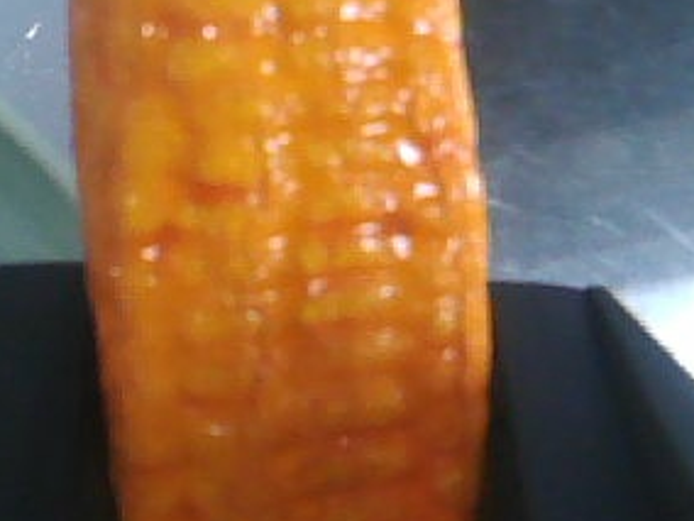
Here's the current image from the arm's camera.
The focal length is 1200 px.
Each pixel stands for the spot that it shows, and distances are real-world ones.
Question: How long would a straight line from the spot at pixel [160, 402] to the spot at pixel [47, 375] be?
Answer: Approx. 1.0 centimetres.

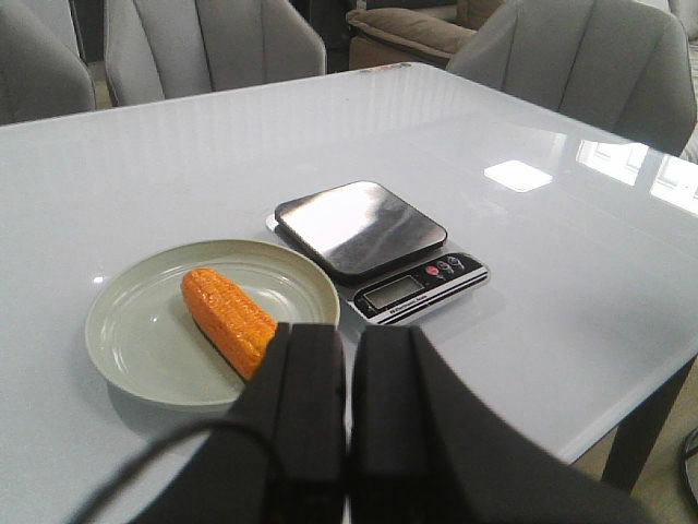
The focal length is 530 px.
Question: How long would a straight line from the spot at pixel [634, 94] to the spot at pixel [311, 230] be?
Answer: Approx. 84.6 centimetres.

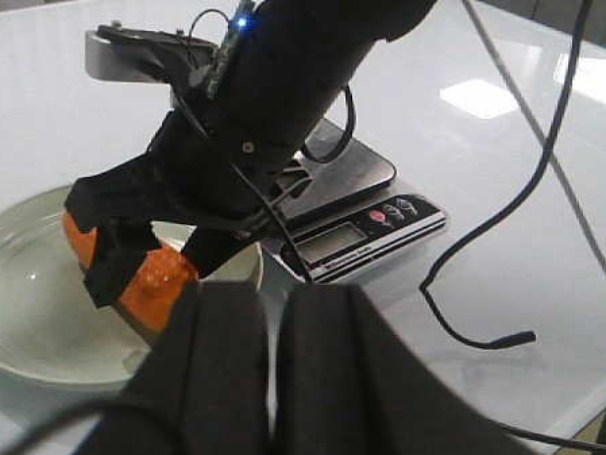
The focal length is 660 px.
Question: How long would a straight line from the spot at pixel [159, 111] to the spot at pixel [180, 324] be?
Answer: Approx. 59.5 centimetres.

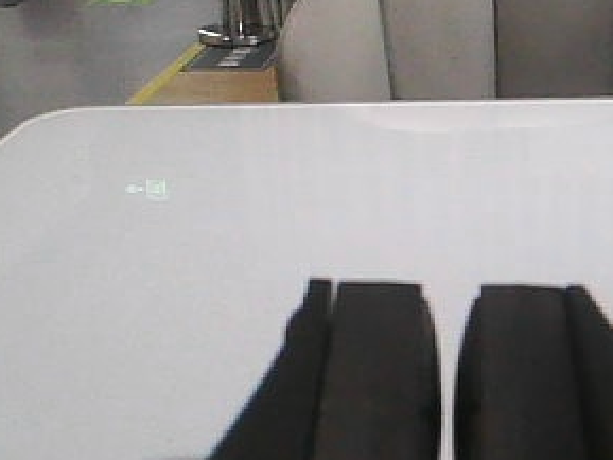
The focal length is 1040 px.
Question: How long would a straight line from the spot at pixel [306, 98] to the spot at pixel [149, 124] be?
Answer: Approx. 20.8 centimetres.

